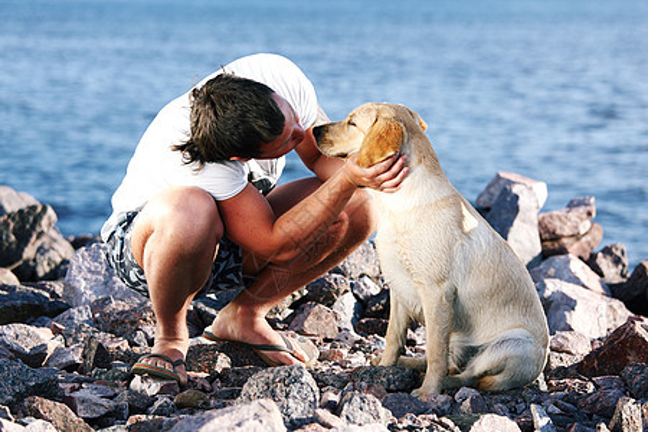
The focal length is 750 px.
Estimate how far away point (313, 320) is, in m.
4.80
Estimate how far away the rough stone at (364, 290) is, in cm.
545.5
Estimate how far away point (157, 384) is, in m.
3.54
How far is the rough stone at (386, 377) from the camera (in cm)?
365.8
